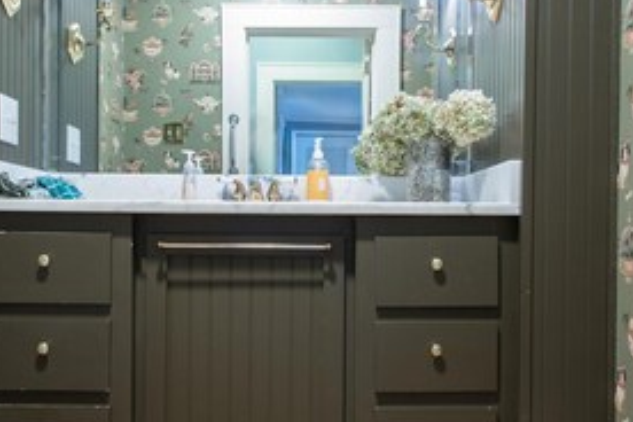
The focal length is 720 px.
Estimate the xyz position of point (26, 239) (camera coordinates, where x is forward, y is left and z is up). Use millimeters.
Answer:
(1765, 708, -73)

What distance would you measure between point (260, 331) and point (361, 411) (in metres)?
0.33

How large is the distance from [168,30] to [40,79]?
43cm

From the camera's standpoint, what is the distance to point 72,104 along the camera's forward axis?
2348mm

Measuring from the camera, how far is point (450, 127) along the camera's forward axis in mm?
2044

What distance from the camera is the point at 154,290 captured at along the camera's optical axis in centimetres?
181

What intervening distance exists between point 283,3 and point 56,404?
1386 millimetres

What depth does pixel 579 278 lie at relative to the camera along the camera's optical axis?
5.93ft

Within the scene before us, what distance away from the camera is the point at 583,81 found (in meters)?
1.83

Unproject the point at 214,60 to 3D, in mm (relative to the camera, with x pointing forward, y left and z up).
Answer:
(2315, 322, 469)

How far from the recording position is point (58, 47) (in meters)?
2.34

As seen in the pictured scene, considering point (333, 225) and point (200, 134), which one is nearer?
point (333, 225)

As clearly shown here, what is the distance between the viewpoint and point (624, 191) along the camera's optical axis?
1.76m

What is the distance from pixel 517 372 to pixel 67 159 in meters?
1.51

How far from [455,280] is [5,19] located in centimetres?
143

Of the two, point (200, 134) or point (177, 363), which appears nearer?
point (177, 363)

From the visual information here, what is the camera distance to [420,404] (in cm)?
181

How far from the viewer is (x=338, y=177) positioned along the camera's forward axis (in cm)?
229

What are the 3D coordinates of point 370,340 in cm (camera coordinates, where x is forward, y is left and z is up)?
(180, -14, -33)

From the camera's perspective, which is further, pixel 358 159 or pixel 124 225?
pixel 358 159

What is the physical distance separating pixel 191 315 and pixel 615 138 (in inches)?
45.2
